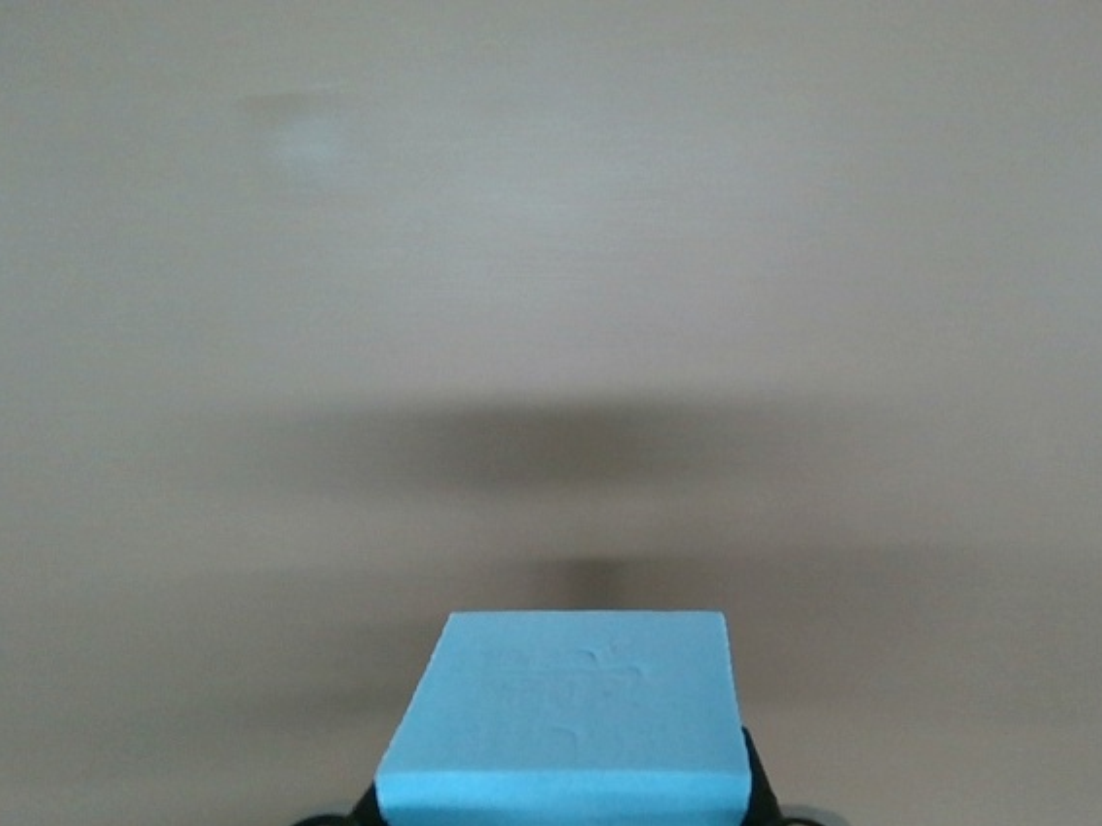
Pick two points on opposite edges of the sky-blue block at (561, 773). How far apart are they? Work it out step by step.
Physical size ≈ 5.9 cm
Edge pixels: (378, 773), (748, 773)
Size in the image = 748 − 378 = 370 px
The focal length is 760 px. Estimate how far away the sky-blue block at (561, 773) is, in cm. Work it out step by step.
Depth = focal length × physical size ÷ size in the image = 760 × 5.9 ÷ 370 = 12.1 cm
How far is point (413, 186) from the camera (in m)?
0.225
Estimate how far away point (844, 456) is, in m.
0.255
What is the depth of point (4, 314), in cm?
22.4
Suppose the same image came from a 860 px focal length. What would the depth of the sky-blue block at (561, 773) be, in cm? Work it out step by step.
Depth = focal length × physical size ÷ size in the image = 860 × 5.9 ÷ 370 = 13.7 cm
